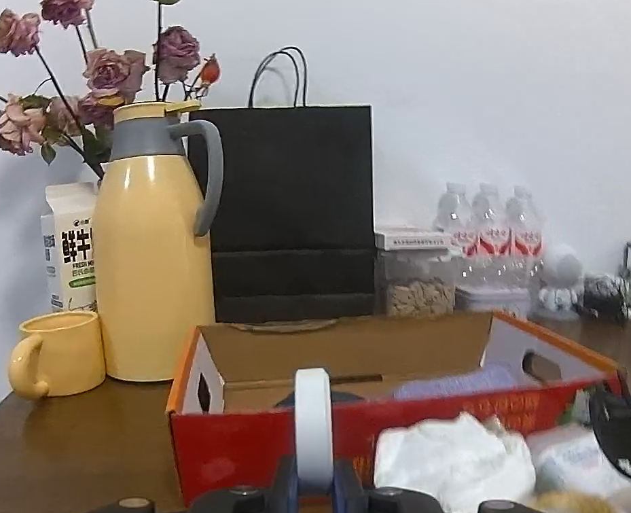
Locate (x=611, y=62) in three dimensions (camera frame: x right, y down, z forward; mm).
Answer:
(583, -417, 843)

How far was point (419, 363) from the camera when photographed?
0.531 meters

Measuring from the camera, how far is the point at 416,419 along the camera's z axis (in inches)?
11.45

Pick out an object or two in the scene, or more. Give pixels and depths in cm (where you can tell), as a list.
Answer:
- yellow thermos jug [154,242]: 51.8 cm
- yellow mug [59,355]: 48.3 cm
- black paper bag [293,208]: 68.6 cm
- white tape roll [314,426]

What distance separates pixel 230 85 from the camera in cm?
76.5

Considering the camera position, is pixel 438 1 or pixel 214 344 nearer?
pixel 214 344

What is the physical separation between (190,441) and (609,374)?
30.6cm

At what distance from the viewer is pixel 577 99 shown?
842mm

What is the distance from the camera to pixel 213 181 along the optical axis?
52.3cm

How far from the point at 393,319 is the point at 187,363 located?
0.773 feet

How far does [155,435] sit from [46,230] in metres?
0.349

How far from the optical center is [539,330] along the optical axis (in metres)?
0.448

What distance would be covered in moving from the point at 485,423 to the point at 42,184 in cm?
74.7

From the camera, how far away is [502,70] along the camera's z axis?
0.819 metres

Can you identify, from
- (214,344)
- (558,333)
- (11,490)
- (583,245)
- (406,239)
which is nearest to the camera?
(11,490)

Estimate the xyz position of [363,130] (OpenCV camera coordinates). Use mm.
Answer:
(65, -173, 678)

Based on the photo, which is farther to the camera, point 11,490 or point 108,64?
point 108,64

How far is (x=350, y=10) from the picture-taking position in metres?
0.776
